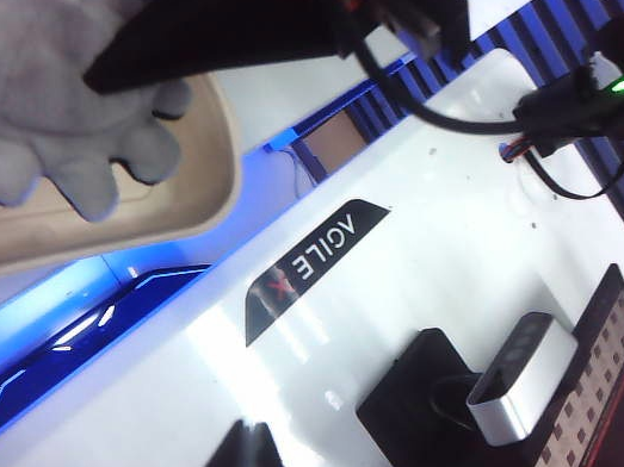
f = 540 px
How far does the camera sit from the spot at column 122, row 24? Use millimetres. Answer in JSON. Answer: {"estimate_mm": 161}
How far does the camera sit from the spot at column 368, row 240? Use millimetres. Answer in JSON. Answer: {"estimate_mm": 383}
How far does the camera sit from the spot at column 253, row 92? Use millimetres. Answer in JSON. Answer: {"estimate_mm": 359}
How far does the camera sit from the spot at column 181, row 363? Use millimetres. Answer in JSON. Answer: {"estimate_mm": 291}
How far does the camera sit from the spot at column 381, row 306? Use millimetres. Answer in JSON. Answer: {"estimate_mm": 376}
How far does the camera sit from the spot at column 124, row 13? Use millimetres. Answer in JSON. Answer: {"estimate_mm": 164}
